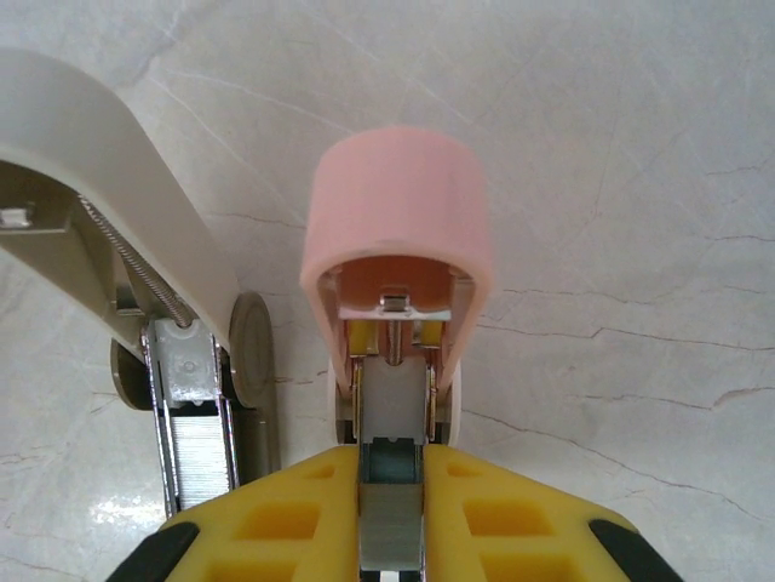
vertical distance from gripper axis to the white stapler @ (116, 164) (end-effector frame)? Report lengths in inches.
up by 2.4
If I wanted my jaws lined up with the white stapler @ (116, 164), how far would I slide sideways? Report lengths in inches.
left by 1.4
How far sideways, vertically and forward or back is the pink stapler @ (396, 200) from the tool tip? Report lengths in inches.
right by 0.0 / up by 2.3 / back by 0.6
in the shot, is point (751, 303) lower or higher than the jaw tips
higher
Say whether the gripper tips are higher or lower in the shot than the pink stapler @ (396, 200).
lower
